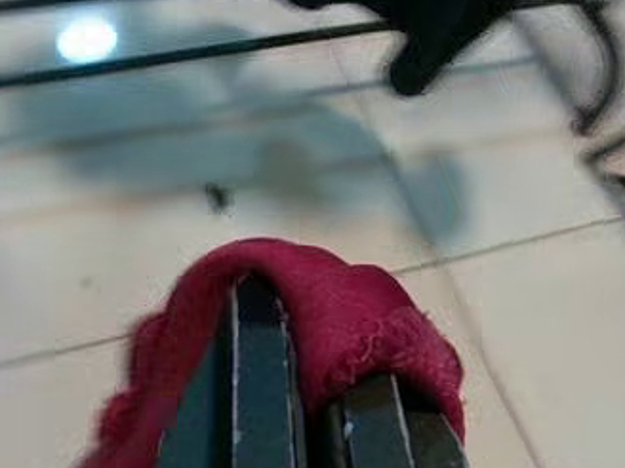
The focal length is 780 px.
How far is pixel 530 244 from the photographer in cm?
107.0

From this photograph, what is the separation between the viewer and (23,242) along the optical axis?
2.981 ft

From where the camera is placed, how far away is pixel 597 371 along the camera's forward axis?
98.9 cm

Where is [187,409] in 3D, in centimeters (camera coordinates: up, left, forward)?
(-1.8, 1.3, 8.0)

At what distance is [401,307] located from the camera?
0.283ft

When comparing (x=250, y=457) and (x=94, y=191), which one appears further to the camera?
(x=94, y=191)

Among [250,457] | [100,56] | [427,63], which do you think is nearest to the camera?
[250,457]

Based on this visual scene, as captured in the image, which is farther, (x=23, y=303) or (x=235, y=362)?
(x=23, y=303)

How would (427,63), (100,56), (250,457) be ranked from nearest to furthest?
(250,457) → (427,63) → (100,56)

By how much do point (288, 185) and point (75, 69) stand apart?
0.315 meters

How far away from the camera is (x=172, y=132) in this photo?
104.2cm

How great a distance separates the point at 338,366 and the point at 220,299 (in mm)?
32

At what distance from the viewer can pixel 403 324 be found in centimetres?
8.3

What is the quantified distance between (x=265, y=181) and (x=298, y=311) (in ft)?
3.117

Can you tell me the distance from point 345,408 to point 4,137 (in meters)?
0.994

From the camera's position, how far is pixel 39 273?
35.31 inches

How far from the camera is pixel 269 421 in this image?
75 millimetres

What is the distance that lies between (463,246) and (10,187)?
591 millimetres

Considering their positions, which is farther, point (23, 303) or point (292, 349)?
point (23, 303)

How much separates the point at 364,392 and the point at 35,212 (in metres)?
0.922

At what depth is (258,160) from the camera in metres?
1.048

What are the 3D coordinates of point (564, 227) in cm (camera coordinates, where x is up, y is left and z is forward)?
(1.1, -34.3, 109.9)

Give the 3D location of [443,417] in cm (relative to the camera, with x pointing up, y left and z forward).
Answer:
(-1.9, -1.3, 8.2)
